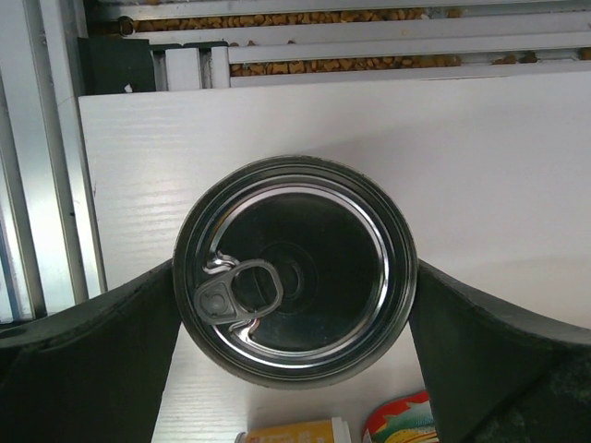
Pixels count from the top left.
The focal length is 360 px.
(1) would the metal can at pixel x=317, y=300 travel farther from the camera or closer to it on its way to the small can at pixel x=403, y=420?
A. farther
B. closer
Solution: A
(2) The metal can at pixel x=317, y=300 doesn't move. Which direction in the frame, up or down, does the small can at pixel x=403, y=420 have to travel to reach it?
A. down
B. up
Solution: B
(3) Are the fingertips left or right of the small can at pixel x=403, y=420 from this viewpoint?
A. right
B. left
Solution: B
